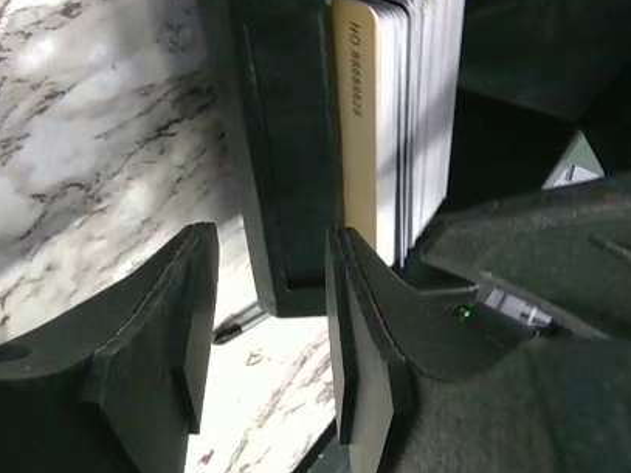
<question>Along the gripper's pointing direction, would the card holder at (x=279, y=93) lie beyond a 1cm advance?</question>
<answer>yes</answer>
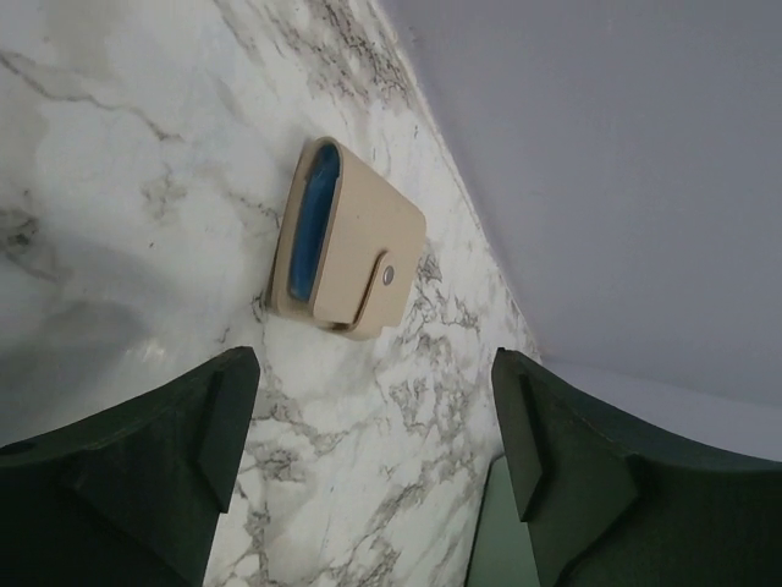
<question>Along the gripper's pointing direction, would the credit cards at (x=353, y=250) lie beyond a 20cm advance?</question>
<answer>no</answer>
